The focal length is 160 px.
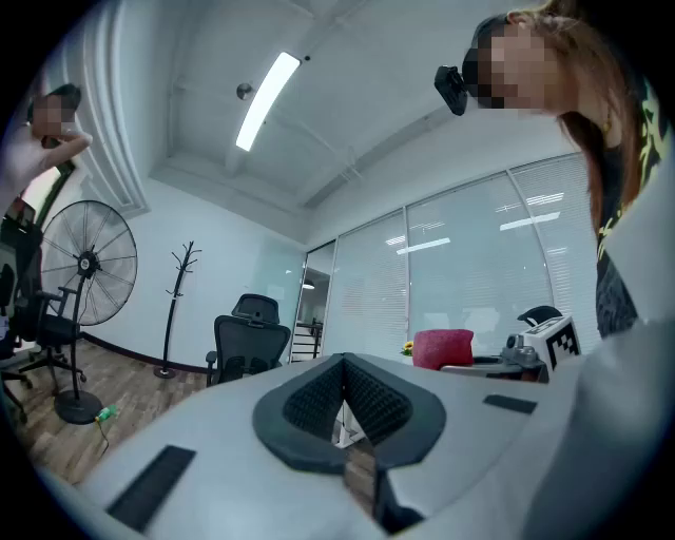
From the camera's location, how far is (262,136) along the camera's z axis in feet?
6.09

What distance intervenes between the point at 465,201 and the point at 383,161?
1.56 metres

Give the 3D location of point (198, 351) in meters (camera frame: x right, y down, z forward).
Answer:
(-1.945, 1.100, 1.632)

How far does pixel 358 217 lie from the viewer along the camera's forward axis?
2.21 meters

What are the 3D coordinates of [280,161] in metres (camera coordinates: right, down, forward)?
(-1.038, -1.919, 2.348)

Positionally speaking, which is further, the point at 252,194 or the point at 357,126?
the point at 252,194

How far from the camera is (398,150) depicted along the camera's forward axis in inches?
78.80

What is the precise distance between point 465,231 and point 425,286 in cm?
58.4

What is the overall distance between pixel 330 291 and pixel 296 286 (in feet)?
3.04

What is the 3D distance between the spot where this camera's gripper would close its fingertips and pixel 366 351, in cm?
156.4

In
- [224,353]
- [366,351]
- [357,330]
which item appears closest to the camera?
[224,353]

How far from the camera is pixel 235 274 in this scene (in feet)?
7.12

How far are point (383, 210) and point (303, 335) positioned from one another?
2.65m

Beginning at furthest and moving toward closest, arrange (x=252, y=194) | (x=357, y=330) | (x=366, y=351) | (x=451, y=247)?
(x=252, y=194), (x=357, y=330), (x=366, y=351), (x=451, y=247)

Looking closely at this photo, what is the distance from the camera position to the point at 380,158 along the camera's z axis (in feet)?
7.41

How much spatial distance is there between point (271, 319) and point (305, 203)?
2744mm

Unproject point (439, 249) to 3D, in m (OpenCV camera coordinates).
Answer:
(0.865, -0.199, 1.251)

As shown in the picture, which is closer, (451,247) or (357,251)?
(451,247)

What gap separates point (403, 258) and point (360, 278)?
55.7 cm

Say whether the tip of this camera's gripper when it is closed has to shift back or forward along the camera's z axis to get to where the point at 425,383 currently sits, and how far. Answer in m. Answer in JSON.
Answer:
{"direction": "back", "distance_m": 0.048}

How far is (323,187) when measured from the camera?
8.852 feet

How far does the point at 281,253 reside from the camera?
273.4 cm

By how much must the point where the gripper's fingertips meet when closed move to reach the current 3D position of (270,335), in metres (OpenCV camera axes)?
(-0.493, 0.394, 0.911)

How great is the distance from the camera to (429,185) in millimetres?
1489

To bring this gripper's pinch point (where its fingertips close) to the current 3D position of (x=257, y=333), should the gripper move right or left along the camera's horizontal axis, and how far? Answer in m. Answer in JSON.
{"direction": "left", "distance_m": 0.565}

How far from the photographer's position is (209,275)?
75.52 inches
